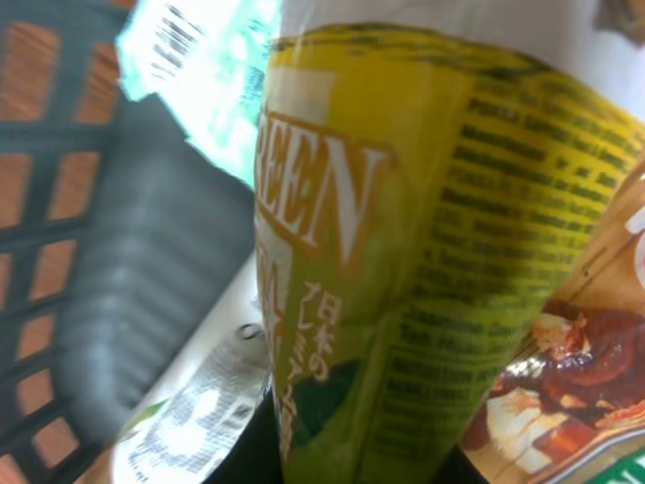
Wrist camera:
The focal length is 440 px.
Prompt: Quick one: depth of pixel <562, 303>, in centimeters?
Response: I'd say 9.9 centimeters.

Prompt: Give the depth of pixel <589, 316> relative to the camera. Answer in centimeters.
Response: It's roughly 9.6 centimeters from the lens.

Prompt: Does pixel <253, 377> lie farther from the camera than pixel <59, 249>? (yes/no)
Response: no

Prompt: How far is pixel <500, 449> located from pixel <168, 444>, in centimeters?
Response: roughly 10.0 centimeters

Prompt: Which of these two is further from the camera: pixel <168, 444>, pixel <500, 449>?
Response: Pixel <168, 444> is deeper.

